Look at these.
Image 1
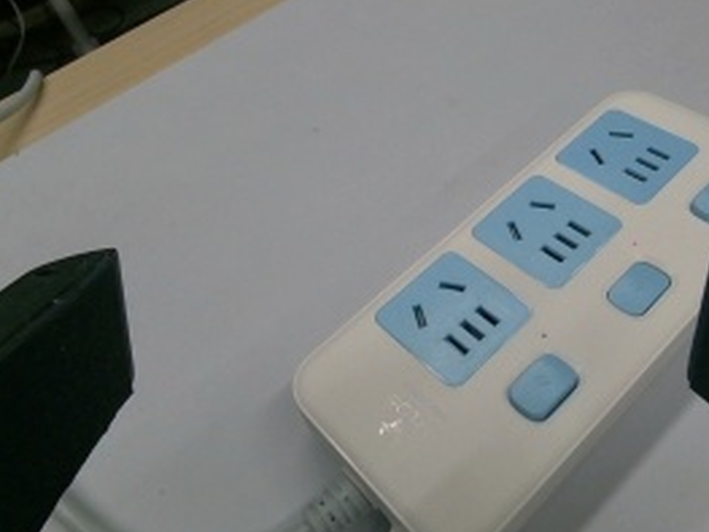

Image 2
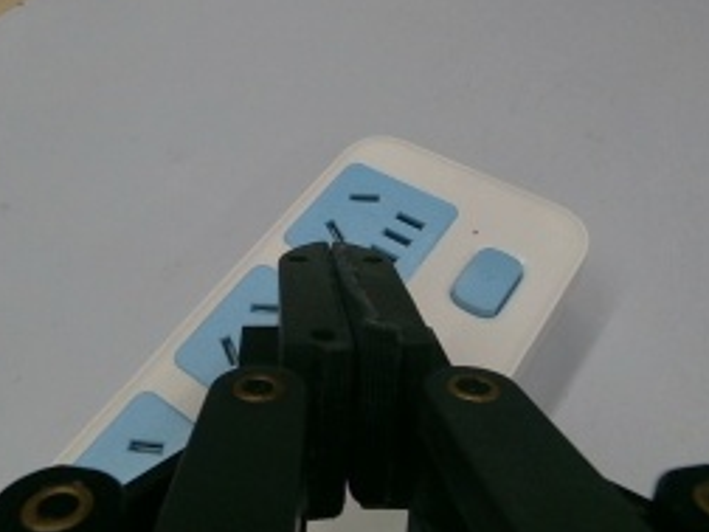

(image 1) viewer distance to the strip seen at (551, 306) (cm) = 16.7
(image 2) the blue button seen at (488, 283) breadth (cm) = 1.2
